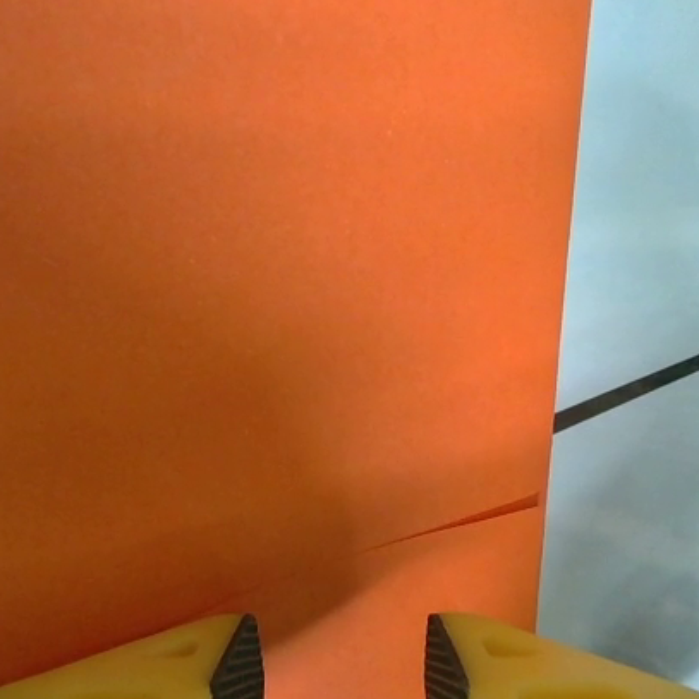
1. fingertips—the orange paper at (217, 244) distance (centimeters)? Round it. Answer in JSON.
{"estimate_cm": 6}
